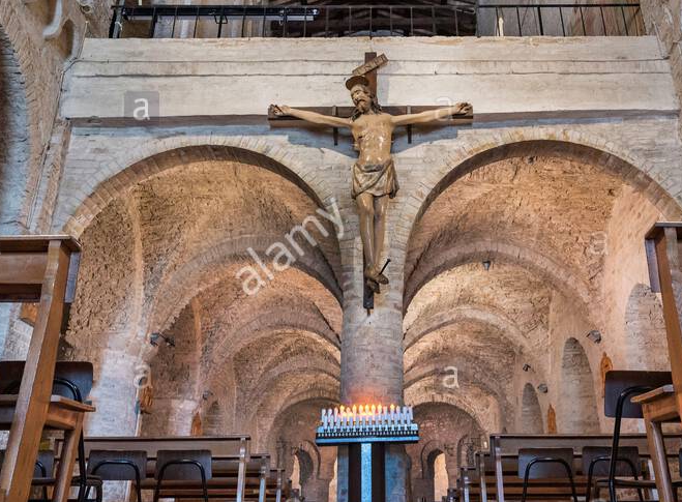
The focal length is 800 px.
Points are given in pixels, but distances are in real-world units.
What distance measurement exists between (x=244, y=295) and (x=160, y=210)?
3678 millimetres

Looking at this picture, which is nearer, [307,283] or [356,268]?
[356,268]

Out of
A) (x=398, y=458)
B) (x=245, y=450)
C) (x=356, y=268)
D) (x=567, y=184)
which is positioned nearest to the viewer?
(x=245, y=450)

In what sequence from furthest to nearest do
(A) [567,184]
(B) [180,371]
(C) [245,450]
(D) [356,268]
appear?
(B) [180,371] > (A) [567,184] > (D) [356,268] > (C) [245,450]

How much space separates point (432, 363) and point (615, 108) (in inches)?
444

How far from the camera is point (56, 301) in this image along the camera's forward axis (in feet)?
11.0

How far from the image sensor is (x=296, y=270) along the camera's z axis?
13906 millimetres

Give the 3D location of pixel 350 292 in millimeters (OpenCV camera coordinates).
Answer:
(109, 428, 8748)

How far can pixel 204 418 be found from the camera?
51.7ft

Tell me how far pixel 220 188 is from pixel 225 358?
477cm

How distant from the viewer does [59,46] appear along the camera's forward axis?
905 centimetres

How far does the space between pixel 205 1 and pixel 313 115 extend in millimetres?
6701

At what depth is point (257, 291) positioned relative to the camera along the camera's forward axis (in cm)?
1449

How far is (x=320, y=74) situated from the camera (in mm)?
9422

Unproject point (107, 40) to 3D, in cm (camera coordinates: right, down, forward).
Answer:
(-281, -254, 961)

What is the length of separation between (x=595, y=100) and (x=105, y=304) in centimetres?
677

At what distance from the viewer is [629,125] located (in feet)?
29.1

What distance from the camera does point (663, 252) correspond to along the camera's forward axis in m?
3.08

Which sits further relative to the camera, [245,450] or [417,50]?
[417,50]

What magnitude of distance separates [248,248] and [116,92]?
3579 millimetres

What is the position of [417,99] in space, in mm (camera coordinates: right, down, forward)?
(897, -1769, 9225)

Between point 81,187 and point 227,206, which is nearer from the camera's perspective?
point 81,187

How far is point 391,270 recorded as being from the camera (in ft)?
28.7
